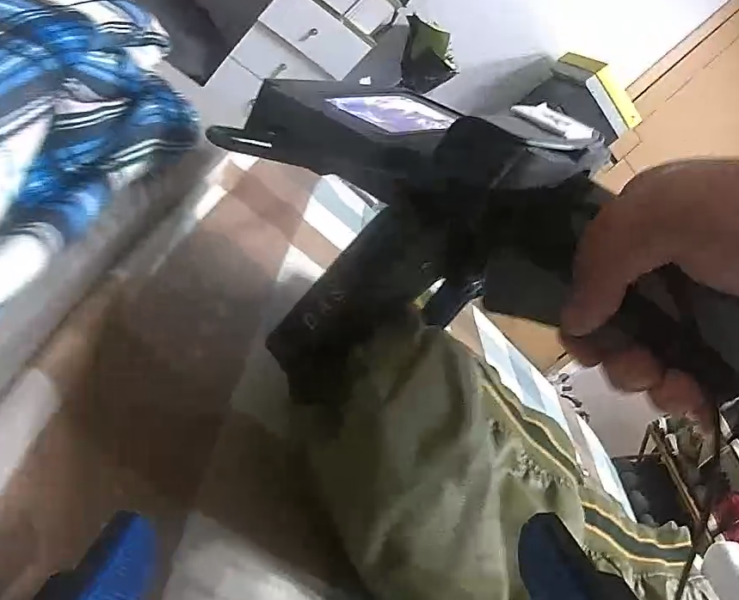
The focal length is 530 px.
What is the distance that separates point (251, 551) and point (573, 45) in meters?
2.153

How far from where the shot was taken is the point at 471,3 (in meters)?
1.759

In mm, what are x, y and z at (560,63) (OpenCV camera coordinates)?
(734, -927, 1822)

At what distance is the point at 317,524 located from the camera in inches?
8.51

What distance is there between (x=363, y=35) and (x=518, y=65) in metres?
0.705

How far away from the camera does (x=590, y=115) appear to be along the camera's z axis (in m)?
1.691

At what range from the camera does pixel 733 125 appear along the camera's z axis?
1.912 m

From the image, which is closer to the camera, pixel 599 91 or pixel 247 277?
pixel 247 277

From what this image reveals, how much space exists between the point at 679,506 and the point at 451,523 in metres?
1.523

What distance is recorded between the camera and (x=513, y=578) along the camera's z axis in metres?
0.192

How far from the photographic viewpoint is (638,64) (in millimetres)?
1838

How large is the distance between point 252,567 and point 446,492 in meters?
0.079

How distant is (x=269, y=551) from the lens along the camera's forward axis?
18.9cm

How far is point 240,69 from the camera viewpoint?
152.3 centimetres

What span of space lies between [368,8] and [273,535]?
165.4cm

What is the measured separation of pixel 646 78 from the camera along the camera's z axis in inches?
73.20

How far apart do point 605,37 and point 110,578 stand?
7.459ft

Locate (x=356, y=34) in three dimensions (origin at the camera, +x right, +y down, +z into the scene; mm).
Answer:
(-27, -811, 1483)

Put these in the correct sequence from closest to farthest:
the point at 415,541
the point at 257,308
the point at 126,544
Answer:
the point at 126,544 < the point at 415,541 < the point at 257,308

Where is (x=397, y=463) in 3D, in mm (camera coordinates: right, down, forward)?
(10, 57, 182)

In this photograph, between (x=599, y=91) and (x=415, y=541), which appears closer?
(x=415, y=541)

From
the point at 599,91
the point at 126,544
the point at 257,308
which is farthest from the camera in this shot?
the point at 599,91

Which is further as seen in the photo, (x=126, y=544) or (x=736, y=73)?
(x=736, y=73)
